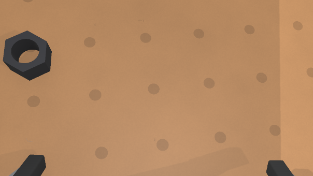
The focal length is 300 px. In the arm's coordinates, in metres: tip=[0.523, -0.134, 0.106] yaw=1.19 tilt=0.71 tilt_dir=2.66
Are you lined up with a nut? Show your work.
Nut: pixel (24, 45)
Going straight down, the gripper lands at: (155, 166)
Offset right in the picture ~ -0.067 m
Offset up in the picture ~ 0.058 m
Picture right, in the arm's axes = (cos(yaw), sin(yaw)) = (cos(1.19), sin(1.19)) = (0.372, 0.928)
Picture up, in the arm's axes = (-sin(yaw), cos(yaw)) = (-0.928, 0.372)
Move = offset right * picture right + offset up * picture up = -0.067 * (0.372, 0.928) + 0.058 * (-0.928, 0.372) = (-0.079, -0.041) m
Target = tip + move = (0.523, -0.134) + (-0.079, -0.041) = (0.444, -0.175) m
Length of the move = sqrt((-0.079)**2 + (-0.041)**2) = 0.089 m
Lined up (within 0.02 m)? 0.089 >= 0.02, so no
